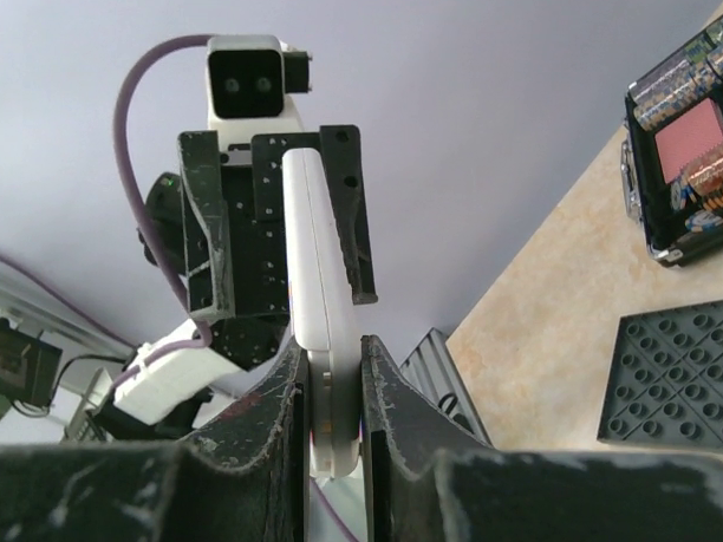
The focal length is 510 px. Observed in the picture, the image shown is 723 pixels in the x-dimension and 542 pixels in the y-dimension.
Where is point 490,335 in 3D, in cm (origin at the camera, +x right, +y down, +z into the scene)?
(17.9, 9.0, 71.0)

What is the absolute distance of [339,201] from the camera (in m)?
0.26

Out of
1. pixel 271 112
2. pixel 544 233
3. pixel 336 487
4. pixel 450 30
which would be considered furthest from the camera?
pixel 336 487

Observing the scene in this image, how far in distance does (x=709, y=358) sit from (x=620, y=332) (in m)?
0.09

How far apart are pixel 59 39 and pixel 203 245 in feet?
1.80

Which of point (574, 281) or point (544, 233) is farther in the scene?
point (544, 233)

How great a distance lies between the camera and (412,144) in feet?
2.41

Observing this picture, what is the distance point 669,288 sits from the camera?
49.6 centimetres

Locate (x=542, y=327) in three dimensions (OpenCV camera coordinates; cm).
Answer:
(22.1, 6.9, 62.6)

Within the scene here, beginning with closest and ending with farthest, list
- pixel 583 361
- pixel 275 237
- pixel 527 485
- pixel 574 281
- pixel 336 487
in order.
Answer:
pixel 527 485 → pixel 275 237 → pixel 583 361 → pixel 574 281 → pixel 336 487

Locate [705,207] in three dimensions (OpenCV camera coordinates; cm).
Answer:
(30.7, -5.7, 45.6)

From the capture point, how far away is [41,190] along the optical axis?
0.71 metres

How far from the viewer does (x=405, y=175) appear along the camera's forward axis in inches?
29.61

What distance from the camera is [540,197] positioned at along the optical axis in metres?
0.78

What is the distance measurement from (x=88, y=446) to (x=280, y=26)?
711 millimetres

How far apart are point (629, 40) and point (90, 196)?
2.579ft

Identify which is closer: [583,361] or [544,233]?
[583,361]

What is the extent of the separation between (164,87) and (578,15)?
22.10 inches

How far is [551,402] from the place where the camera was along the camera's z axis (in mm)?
550

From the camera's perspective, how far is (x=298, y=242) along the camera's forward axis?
169 mm

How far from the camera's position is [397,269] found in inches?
31.99

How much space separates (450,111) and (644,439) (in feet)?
1.58

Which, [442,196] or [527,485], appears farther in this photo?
[442,196]
